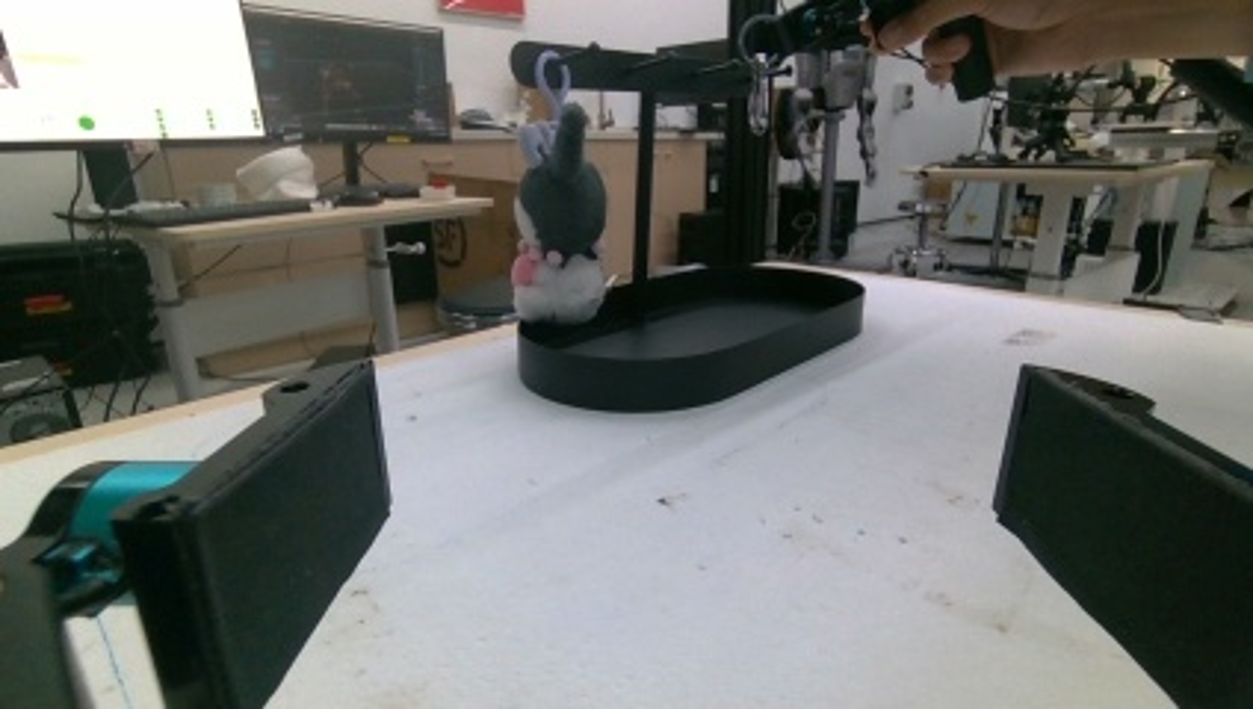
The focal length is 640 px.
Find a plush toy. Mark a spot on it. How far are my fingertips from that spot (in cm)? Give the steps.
Where the fingertips would meet: at (685, 389), depth ≈ 11.2 cm
Plush toy: at (560, 205), depth ≈ 36.6 cm
Forward = object depth − fingertip depth = 36.6 − 11.2 = 25.4 cm
Right of the fingertips ≈ -4.8 cm
Down from the fingertips ≈ -9.0 cm
Straight-line distance = √(forward² + right² + down²) = √(25.4² + (-4.8)² + (-9.0)²) = 27.4 cm
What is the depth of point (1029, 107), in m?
2.009
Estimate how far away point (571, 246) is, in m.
0.381
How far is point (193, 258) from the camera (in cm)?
220.9
